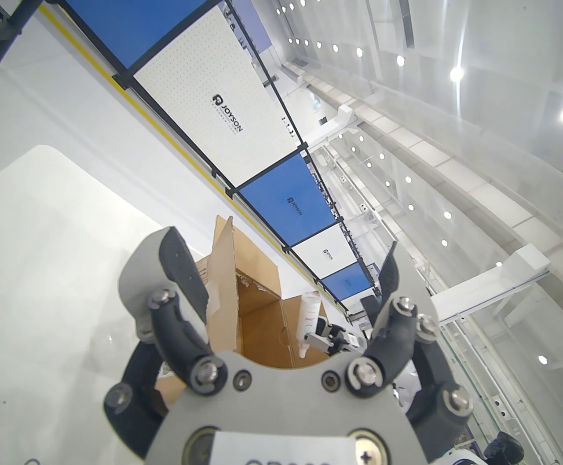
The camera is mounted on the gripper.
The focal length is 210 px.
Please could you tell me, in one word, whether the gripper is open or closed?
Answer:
Open
What's farther from the viewpoint: the spot at pixel (322, 119) or the spot at pixel (248, 156)?
Answer:
spot at pixel (322, 119)
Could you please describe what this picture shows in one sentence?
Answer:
A robot gripper with two fingers is in front of an open cardboard box beside a white surface, in a large, bright indoor space with blue and white partition panels and a ceiling dotted with lights.
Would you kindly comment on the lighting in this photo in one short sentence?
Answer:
The scene is brightly lit, with many small lights overhead.
Checking: how far is the ceiling at (461, 131) from my camera right now? (Unit: m)
Answer:
4.38
Checking: how far is the spot at pixel (223, 170) from the ceiling at (461, 131)? (Unit: m)
Answer:
5.18
Does the spot at pixel (458, 308) appear closer to the camera than the spot at pixel (223, 170) in this picture?
Answer:
nope
